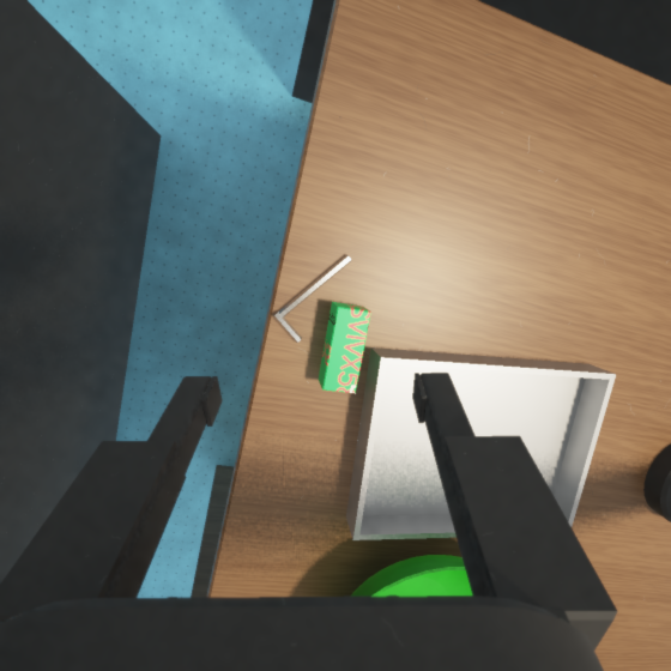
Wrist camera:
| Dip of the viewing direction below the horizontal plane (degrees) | 73 degrees |
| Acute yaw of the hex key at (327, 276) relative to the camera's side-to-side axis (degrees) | 39 degrees |
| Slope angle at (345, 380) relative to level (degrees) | 0 degrees |
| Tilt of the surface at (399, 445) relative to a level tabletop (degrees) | 0 degrees |
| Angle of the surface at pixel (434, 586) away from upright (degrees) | 89 degrees |
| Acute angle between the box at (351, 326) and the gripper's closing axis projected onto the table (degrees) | 78 degrees |
